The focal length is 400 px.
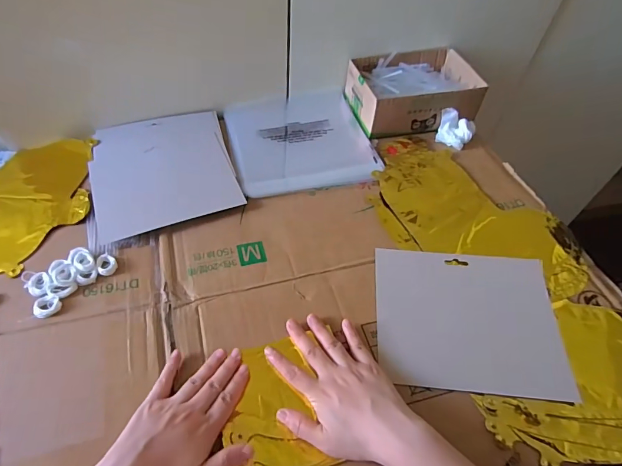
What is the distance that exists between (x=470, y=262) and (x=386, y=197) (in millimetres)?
142

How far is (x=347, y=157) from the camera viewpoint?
0.718m

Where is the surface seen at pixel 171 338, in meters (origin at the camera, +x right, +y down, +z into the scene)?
(-0.153, 0.116, 0.430)

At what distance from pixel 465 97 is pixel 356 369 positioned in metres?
0.463

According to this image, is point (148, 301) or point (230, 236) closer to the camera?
point (148, 301)

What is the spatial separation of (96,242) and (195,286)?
0.148 meters

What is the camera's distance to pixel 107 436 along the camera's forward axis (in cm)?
36.5

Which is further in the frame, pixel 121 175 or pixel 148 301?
pixel 121 175

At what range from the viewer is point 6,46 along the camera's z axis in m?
0.533

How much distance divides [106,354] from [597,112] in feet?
4.560

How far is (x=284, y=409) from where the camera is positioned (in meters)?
0.388

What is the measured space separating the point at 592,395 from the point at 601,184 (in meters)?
1.052

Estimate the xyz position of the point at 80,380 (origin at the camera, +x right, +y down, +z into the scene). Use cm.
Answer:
(-23.5, 15.1, 39.3)

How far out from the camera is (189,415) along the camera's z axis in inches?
14.25

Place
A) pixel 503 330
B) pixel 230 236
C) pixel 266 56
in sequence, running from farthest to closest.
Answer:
pixel 266 56 → pixel 230 236 → pixel 503 330

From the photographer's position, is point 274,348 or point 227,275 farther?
point 227,275

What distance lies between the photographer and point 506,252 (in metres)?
0.527

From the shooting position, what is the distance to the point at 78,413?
374 millimetres

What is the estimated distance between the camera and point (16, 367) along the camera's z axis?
39.6 centimetres

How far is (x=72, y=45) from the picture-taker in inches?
23.07

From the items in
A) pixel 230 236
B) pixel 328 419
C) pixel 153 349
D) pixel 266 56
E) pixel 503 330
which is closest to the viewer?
pixel 328 419

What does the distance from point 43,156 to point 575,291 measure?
769 millimetres

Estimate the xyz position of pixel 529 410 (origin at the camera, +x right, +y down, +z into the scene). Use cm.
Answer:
(21.3, 17.4, 41.6)
